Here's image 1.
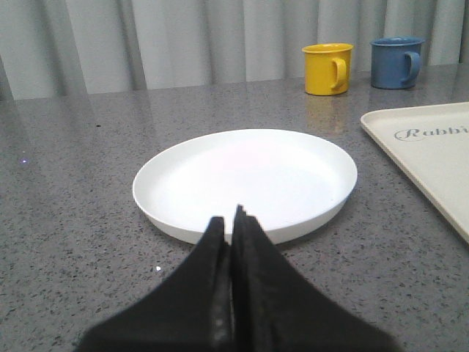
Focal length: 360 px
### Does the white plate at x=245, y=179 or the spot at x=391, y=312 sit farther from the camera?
white plate at x=245, y=179

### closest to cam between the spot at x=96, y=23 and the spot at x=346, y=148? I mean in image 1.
spot at x=346, y=148

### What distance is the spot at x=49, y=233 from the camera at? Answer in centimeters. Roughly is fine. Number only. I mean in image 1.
28

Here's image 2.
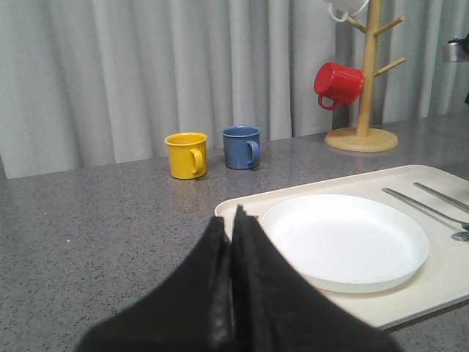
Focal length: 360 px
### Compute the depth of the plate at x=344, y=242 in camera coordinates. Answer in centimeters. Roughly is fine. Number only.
43

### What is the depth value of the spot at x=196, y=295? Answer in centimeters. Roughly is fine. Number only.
7

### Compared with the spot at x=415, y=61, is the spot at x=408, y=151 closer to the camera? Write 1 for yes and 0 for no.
1

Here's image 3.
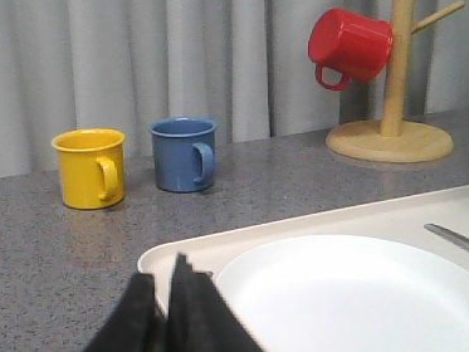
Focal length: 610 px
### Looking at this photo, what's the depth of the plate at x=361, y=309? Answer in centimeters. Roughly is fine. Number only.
45

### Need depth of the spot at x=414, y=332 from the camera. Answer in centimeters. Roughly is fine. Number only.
42

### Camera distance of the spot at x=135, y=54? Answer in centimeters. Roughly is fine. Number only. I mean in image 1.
70

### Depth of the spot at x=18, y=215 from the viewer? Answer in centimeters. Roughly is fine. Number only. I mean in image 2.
54

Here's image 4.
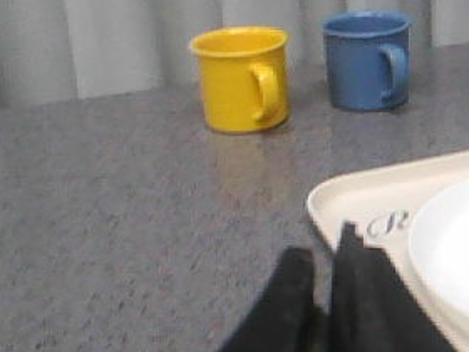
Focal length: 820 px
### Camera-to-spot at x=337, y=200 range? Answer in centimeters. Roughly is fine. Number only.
51

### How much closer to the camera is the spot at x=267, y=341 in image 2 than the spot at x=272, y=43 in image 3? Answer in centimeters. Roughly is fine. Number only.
79

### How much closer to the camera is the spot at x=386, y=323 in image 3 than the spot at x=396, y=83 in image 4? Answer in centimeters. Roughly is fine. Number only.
21

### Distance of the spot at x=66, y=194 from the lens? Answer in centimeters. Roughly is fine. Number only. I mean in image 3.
64

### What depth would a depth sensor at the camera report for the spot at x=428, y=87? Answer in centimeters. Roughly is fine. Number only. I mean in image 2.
94

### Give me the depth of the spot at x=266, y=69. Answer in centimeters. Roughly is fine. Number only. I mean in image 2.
82

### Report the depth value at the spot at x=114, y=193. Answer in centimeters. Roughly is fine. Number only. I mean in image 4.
57

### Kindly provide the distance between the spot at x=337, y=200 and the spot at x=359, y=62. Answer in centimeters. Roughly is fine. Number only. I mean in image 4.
17

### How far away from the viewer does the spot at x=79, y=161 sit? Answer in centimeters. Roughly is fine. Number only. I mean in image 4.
63

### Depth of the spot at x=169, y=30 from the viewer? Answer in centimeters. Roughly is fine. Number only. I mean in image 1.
67

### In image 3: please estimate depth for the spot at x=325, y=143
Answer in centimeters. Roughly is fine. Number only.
85

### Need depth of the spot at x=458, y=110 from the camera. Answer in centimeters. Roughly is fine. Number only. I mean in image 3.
100

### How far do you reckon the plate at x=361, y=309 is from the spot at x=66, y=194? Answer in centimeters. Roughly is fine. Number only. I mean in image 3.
34

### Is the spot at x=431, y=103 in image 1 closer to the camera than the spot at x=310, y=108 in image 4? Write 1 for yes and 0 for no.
1

